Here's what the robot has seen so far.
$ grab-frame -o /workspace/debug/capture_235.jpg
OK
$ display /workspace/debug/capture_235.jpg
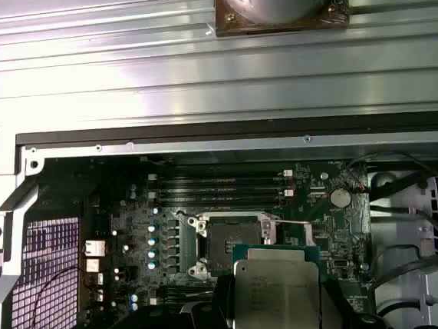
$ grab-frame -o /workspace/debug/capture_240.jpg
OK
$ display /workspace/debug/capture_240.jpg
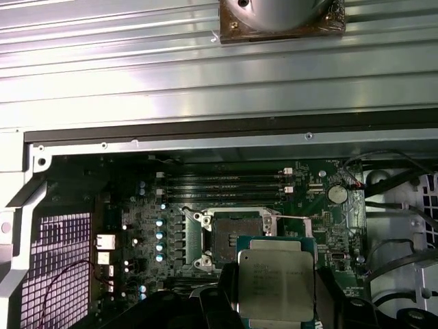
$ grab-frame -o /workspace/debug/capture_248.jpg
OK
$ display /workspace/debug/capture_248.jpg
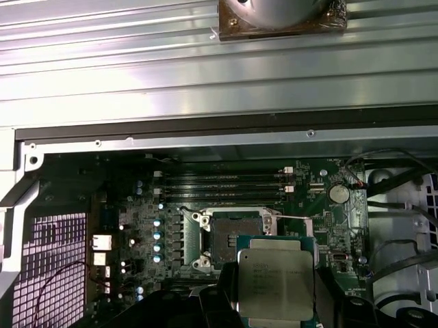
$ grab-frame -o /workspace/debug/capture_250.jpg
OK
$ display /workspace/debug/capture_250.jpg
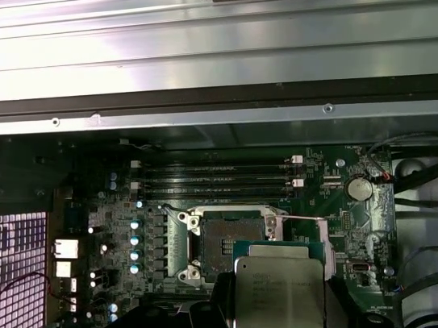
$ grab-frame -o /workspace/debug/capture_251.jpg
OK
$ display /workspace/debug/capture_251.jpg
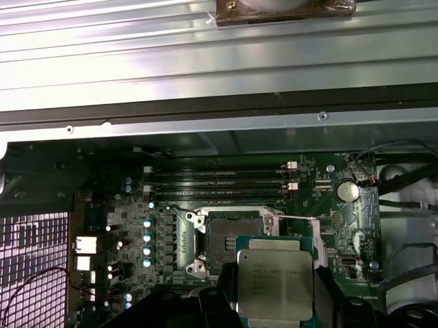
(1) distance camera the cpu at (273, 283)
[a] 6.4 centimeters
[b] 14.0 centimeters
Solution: b
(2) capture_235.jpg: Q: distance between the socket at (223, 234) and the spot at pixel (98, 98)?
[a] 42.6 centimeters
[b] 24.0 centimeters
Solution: b
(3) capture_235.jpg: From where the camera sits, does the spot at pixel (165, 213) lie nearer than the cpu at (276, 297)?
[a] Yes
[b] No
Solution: b
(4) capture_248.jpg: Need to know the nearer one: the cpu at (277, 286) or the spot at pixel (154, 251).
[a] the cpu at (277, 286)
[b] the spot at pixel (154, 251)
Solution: a
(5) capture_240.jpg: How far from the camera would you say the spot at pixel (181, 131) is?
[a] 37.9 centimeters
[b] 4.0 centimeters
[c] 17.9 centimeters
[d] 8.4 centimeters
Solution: c
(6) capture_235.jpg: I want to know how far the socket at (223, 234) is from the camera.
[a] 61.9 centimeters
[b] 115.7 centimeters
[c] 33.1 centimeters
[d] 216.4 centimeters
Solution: c
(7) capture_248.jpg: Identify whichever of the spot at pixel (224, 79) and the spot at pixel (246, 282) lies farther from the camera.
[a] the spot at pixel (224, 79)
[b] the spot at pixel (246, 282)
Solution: a
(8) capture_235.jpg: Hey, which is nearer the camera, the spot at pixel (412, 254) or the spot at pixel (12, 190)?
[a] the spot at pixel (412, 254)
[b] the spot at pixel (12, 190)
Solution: b
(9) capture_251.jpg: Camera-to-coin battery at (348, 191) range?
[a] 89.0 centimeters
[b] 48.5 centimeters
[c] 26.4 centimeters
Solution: c
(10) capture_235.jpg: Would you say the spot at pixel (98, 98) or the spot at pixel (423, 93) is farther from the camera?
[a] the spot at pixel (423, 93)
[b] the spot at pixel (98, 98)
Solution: b
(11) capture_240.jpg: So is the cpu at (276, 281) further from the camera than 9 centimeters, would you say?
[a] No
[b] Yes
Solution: b
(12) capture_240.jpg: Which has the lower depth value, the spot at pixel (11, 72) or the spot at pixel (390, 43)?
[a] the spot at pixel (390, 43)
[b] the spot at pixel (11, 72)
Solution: a
